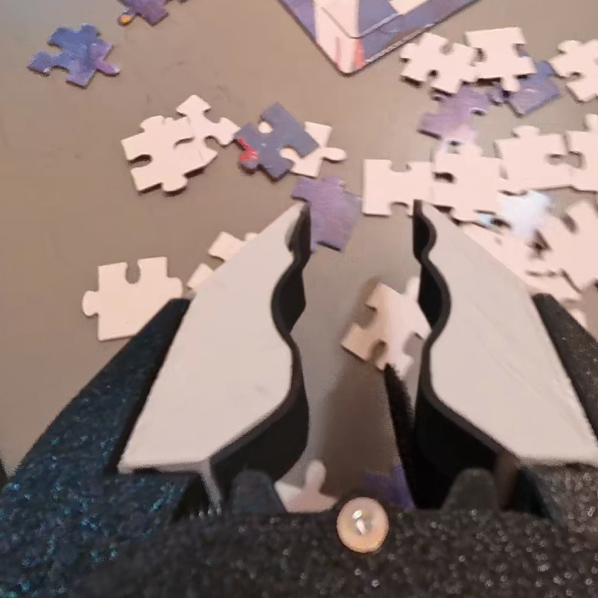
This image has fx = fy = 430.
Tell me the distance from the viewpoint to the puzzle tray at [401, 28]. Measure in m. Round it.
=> 0.20 m.
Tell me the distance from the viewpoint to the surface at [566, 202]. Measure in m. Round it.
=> 0.18 m.
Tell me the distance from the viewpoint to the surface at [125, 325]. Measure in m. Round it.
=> 0.19 m.
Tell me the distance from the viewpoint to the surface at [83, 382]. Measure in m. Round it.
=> 0.19 m.
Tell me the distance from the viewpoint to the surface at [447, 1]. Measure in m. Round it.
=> 0.20 m.
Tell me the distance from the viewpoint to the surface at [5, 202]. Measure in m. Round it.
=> 0.21 m.
